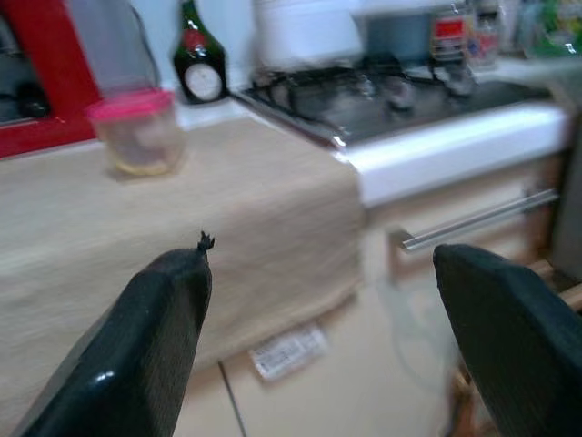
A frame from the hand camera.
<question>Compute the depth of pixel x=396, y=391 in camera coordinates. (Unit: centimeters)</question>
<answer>50.2 centimeters</answer>
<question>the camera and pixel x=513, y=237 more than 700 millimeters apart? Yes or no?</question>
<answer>No</answer>
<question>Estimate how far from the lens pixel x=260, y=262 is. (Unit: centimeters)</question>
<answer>30.2 centimeters</answer>
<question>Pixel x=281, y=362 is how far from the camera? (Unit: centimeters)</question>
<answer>38.7 centimeters</answer>
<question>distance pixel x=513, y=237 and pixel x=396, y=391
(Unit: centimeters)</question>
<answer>25.5 centimeters</answer>
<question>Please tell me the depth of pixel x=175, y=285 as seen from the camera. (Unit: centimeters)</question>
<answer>7.4 centimeters</answer>
